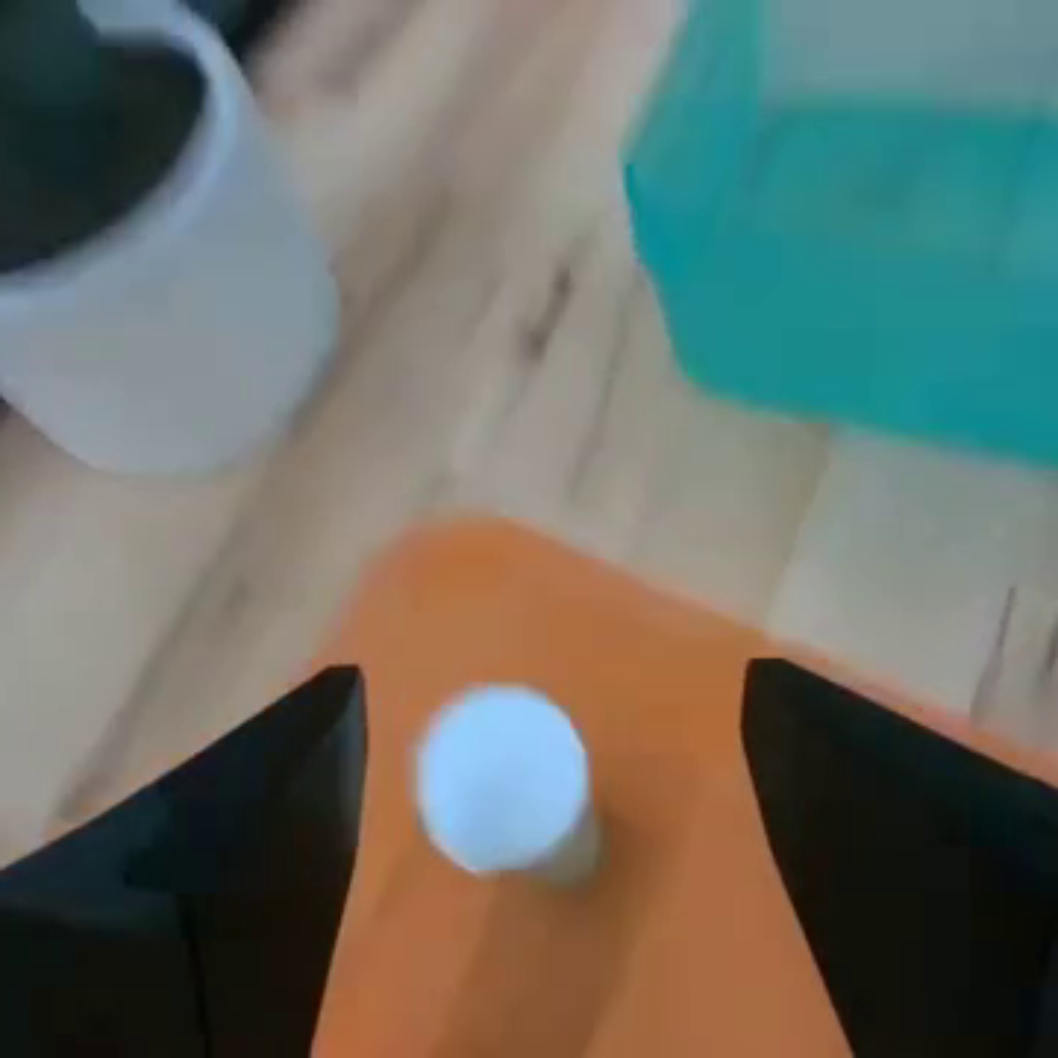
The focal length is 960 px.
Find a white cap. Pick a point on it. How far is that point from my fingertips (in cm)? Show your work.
Where the fingertips would meet: at (549, 705), depth ≈ 11.0 cm
White cap: at (501, 768), depth ≈ 14.2 cm
Ahead = object depth − fingertip depth = 14.2 − 11.0 = 3.2 cm
Right of the fingertips ≈ -0.4 cm
Down from the fingertips ≈ 1.5 cm
Straight-line distance = √(ahead² + right² + down²) = √(3.2² + (-0.4)² + 1.5²) = 3.6 cm
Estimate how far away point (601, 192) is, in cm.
27.2
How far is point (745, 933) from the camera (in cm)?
18.2
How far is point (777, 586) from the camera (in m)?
0.211
